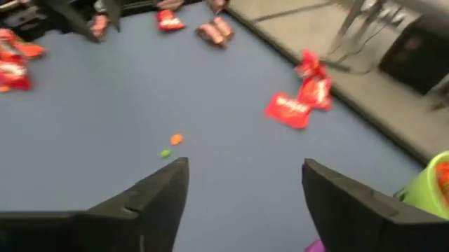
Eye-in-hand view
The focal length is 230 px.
the round green basket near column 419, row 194 vertical alignment error from the gripper's centerline, hand camera: 115mm down
the round green basket left/right of gripper: Right
fingertip plane to the round green basket: 127mm
